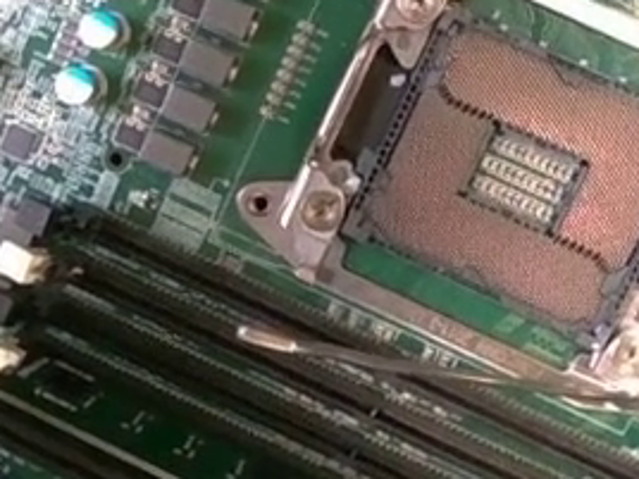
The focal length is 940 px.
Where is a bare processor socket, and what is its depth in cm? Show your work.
Location: (520, 187)
Edges: (456, 351), (613, 6)
Size in pixels = √((613 − 456)² + (351 − 6)²) = 379 px
Actual size ≈ 7.8 cm
Distance = focal length × actual size / size in pixels = 940 × 7.8 / 379 = 19.3 cm
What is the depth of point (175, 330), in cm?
20.2
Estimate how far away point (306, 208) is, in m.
0.195
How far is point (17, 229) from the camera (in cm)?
20.2
